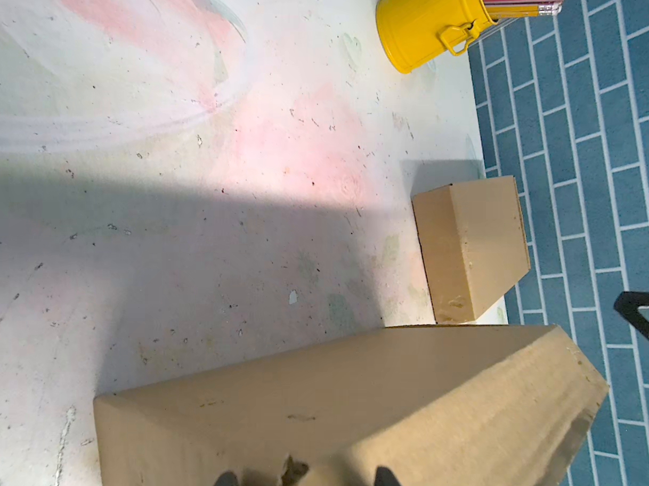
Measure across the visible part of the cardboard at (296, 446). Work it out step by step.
Actual size ≈ 25.8 cm
Edges: (98, 446), (579, 446)
Size in pixels = 579 - 98 = 481 px
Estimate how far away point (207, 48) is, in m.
0.280
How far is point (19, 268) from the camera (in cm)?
18.6
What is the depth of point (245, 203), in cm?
29.0
